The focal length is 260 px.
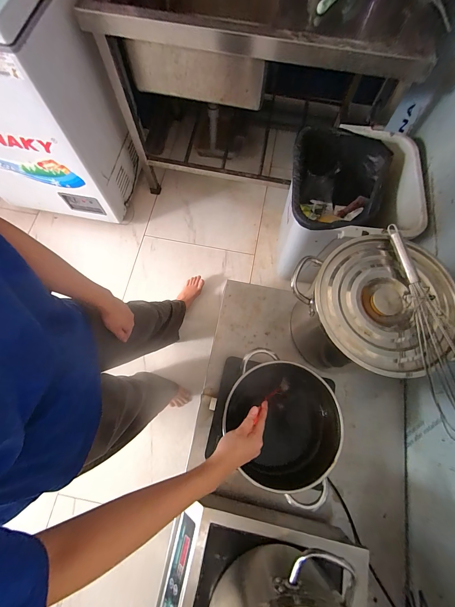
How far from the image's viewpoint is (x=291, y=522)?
24.24 inches

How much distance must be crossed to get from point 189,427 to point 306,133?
1.22 meters

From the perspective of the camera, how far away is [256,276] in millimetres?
1300

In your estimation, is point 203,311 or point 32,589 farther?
point 203,311

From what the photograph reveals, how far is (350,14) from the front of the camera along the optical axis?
3.030ft

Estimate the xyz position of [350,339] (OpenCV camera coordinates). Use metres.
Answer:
(0.256, 0.076, 0.545)

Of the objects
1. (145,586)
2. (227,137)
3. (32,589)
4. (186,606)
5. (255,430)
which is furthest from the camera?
(227,137)

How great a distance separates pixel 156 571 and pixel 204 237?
4.389 ft

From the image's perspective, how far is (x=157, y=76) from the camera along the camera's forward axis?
0.92 metres

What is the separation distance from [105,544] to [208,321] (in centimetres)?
94.3

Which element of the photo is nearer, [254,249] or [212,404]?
[212,404]

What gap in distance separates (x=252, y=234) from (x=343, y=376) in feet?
2.70

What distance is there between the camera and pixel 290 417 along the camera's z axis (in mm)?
684

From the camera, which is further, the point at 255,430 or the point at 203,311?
the point at 203,311

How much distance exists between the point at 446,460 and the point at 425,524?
16.6 cm

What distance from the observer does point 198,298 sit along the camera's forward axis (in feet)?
4.11

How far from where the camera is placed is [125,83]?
3.473ft

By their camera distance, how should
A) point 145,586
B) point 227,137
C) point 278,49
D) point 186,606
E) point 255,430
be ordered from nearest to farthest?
1. point 255,430
2. point 186,606
3. point 278,49
4. point 145,586
5. point 227,137

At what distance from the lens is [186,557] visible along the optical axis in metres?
0.58

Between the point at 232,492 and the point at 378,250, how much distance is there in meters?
0.71

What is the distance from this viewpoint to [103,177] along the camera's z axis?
1070mm

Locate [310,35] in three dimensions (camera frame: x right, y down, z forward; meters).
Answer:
(0.231, -0.743, 0.723)

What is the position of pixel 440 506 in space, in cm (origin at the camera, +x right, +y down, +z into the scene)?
(49.2, 46.8, 60.1)
